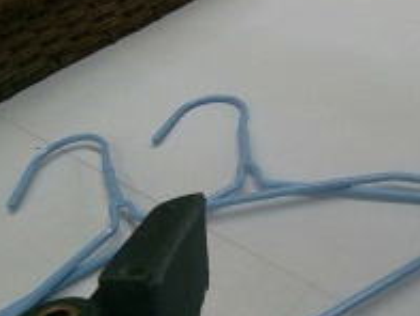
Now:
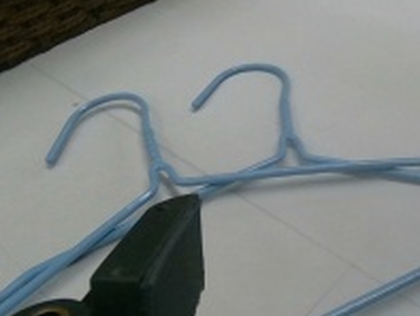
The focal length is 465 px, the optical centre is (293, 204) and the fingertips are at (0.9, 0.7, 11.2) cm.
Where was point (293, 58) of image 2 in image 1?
[250, 88]
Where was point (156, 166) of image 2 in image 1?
[116, 203]
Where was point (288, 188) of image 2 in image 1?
[248, 215]
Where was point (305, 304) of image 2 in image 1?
out of view
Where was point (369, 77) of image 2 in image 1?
[324, 101]
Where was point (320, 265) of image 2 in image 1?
[281, 288]
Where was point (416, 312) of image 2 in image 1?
out of view
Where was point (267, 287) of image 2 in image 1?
[229, 313]
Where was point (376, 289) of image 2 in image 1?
[338, 305]
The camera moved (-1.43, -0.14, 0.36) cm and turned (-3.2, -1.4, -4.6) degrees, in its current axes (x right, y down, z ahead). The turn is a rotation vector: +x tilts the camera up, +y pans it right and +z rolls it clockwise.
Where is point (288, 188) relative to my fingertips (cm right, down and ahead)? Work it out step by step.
Same point in image 1: (248, 215)
Lens distortion: small
Without the rotation = (248, 215) rotated by (3.2, 1.4, 4.6) degrees = (260, 186)
Parallax in x = 260 − 288 = -28 px
Pixels from centre = 260 − 293 = -33 px
Depth = (focal length × move right − pixels from centre × move ahead) ÷ parallax = (465 × (-1.43) − (-33) × 0.36) ÷ (-28) = (-664.95 − (-11.88)) ÷ (-28) = -653.07 ÷ (-28) = 23.3 cm
Right of the camera = (x − centre x) × depth ÷ focal length = (288 − 293) × 23.3 ÷ 465 = -0.3 cm
Down from the camera = (y − centre y) × depth ÷ focal length = (188 − 204) × 23.3 ÷ 465 = -0.8 cm
Offset = (right, down, depth) − fingertips = (-0.3, -0.8, 23.3) − (0.9, 0.7, 11.2) = (-1.2, -1.5, 12.1) cm
If I closed now, would that point be between the fingertips? no
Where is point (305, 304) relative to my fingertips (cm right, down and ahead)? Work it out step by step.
Same point in image 1: out of view, so can't triangulate
Depth by eye ≈ 18.5 cm
Right of the camera = (x − centre x) × depth ÷ focal length = (305 − 293) × 18.5 ÷ 465 = 0.5 cm
Down from the camera = (y − centre y) × depth ÷ focal length = (304 − 204) × 18.5 ÷ 465 = 4.0 cm
Offset = (right, down, depth) − fingertips = (0.5, 4.0, 18.5) − (0.9, 0.7, 11.2) = (-0.4, 3.3, 7.3) cm
If I closed now, would that point be between the fingertips? no
